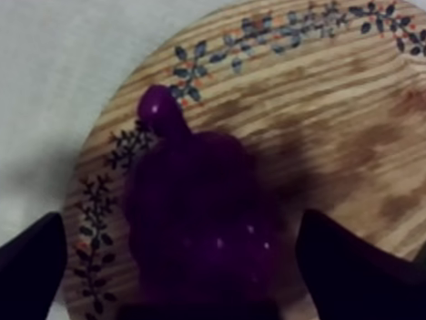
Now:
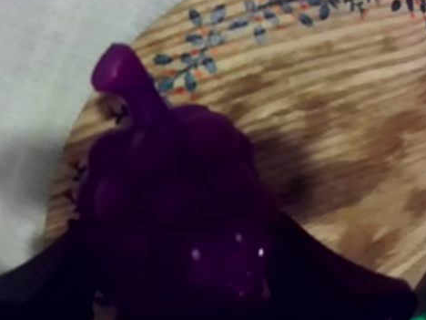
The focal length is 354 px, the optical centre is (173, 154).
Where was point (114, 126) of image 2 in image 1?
[115, 148]
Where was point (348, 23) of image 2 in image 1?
[318, 48]
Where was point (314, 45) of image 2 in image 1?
[286, 71]
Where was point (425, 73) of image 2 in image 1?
[396, 89]
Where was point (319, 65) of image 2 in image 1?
[292, 88]
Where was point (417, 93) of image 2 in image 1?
[389, 108]
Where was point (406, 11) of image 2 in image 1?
[376, 32]
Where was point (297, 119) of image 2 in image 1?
[273, 137]
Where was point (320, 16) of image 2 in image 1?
[292, 45]
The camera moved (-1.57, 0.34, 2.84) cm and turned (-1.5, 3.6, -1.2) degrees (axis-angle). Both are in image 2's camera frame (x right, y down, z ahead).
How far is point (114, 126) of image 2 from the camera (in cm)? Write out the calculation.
Match in image 1: (115, 148)
Lens distortion: small
Corrected for the turn = (115, 148) rotated by (1.5, -3.6, 1.2) degrees = (92, 137)
Disparity in x = 92 - 114 = -22 px
Pixels from centre = 92 - 173 = -81 px
Depth = (focal length * move right - pixels from centre * move ahead) / disparity = (354 * (-1.57) - (-81) * 2.84) / (-22) = (-555.78 - (-230.04)) / (-22) = -325.74 / (-22) = 14.8 cm
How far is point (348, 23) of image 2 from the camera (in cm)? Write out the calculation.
Match in image 1: (318, 48)
Lens distortion: too large to triangulate
Depth by eye ≈ 14.6 cm
